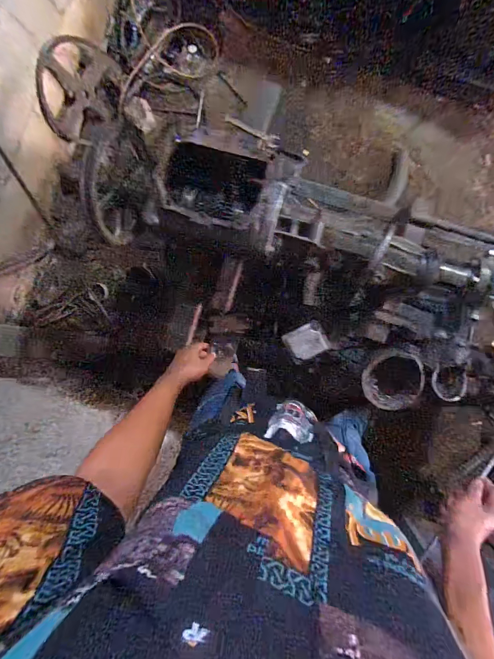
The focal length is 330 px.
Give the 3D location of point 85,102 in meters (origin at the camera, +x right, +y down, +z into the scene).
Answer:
(-0.619, -0.869, 1.260)

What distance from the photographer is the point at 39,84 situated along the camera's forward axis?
43.93 inches

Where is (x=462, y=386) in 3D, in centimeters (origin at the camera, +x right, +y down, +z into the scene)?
(45.7, 12.1, 69.8)

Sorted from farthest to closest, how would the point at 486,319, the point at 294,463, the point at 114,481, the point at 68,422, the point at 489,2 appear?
the point at 489,2 > the point at 68,422 > the point at 486,319 > the point at 114,481 > the point at 294,463

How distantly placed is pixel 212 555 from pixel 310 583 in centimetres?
6.9

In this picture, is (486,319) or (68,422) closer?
(486,319)

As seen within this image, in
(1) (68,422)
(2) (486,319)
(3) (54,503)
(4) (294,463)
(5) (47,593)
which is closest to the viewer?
(5) (47,593)

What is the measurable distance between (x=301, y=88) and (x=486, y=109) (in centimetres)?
71.2

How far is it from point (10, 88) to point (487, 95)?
167.0 cm

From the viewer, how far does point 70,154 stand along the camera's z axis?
1.313 m

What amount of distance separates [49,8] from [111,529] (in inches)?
60.25

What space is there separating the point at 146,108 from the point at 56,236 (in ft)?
2.069

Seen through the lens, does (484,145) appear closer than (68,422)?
No

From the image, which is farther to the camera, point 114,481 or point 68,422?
point 68,422

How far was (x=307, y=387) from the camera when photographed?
0.745m

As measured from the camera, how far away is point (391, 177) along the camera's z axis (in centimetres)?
130.8

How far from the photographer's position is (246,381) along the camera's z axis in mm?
766

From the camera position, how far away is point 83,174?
4.554ft

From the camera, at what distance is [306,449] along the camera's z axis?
1.458 feet

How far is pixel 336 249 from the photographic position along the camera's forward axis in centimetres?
66.3

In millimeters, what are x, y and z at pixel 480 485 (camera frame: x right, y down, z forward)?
(388, 260, 546)

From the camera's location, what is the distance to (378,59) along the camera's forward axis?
1.260 metres

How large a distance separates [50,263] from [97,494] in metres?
1.358
